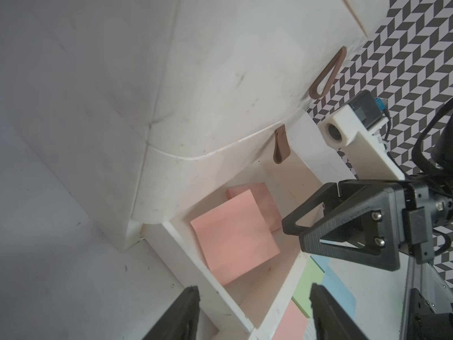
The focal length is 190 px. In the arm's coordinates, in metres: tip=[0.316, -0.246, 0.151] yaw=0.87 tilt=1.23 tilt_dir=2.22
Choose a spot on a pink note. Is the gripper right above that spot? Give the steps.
Pink note: at (237, 242)
Going straight down, the gripper lands at: (174, 319)
Gap right in the image ≈ 0.053 m
Gap up in the image ≈ 0.072 m
Image right, in the arm's axes = (cos(yaw), sin(yaw)) = (cos(0.87), sin(0.87)) = (0.645, 0.764)
Image up, in the arm's axes = (-sin(yaw), cos(yaw)) = (-0.764, 0.645)
Move = gap right × image right + gap up × image up = 0.053 × (0.645, 0.764) + 0.072 × (-0.764, 0.645) = (-0.021, 0.087) m
New position = tip + move = (0.316, -0.246) + (-0.021, 0.087) = (0.295, -0.159) m
Length of the move = √((-0.021)² + 0.087²) = 0.089 m
Lined up (within 0.02 m)? 0.089 ≥ 0.02, so no
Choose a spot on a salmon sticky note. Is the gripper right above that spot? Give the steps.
Salmon sticky note: at (292, 327)
Going straight down, the gripper lands at: (174, 319)
Gap right in the image ≈ 0.151 m
Gap up in the image ≈ -0.001 m
Image right, in the arm's axes = (cos(yaw), sin(yaw)) = (cos(0.87), sin(0.87)) = (0.645, 0.764)
Image up, in the arm's axes = (-sin(yaw), cos(yaw)) = (-0.764, 0.645)
Move = gap right × image right + gap up × image up = 0.151 × (0.645, 0.764) + (-0.001) × (-0.764, 0.645) = (0.098, 0.115) m
New position = tip + move = (0.316, -0.246) + (0.098, 0.115) = (0.414, -0.131) m
Length of the move = √(0.098² + 0.115²) = 0.151 m
Lined up (within 0.02 m)? 0.151 ≥ 0.02, so no
